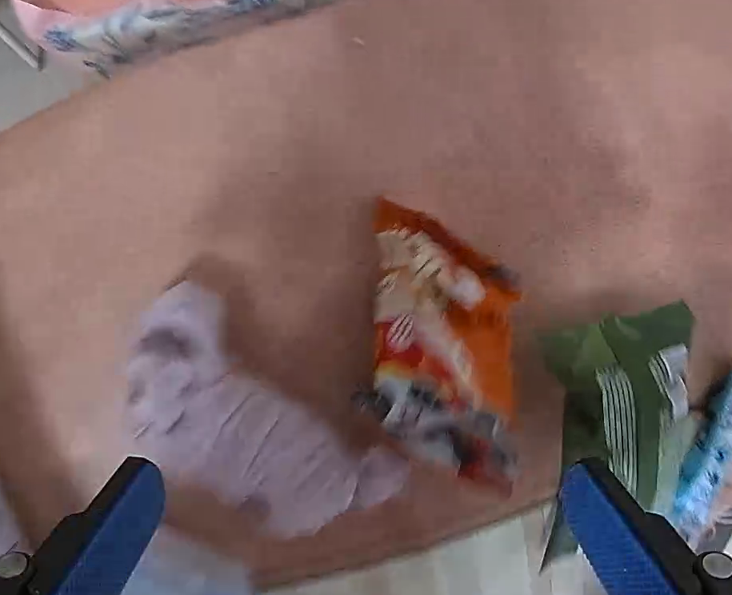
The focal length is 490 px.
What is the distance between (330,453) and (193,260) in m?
0.09

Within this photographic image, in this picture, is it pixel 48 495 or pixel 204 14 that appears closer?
pixel 48 495

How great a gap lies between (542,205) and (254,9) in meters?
0.54

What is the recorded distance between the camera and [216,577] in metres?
0.17

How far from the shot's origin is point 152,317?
16.7 cm

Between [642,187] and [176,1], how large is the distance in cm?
61.0

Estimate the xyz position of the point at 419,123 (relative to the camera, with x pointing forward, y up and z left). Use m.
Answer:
(0.191, 0.071, -0.022)

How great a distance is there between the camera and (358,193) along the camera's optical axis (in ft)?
0.62

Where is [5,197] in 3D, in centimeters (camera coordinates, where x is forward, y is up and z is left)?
(17.1, 4.6, 15.9)

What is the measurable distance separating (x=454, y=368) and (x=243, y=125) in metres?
0.12

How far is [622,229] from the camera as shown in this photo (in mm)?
206

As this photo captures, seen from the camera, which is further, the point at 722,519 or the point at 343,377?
the point at 722,519

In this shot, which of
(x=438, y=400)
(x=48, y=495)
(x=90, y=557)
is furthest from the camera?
(x=48, y=495)

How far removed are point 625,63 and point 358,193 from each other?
152mm

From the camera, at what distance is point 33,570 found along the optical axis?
6.1 centimetres

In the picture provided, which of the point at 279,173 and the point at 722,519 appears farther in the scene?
the point at 722,519

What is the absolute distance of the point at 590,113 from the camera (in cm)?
19.9

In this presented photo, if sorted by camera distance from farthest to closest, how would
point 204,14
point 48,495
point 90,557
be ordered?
point 204,14, point 48,495, point 90,557

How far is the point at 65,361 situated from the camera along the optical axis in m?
0.18

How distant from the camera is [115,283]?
182 millimetres

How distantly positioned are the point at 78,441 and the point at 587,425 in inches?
8.75

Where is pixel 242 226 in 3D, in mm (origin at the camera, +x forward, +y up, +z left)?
(186, 28, 48)

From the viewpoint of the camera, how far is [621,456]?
0.17 m
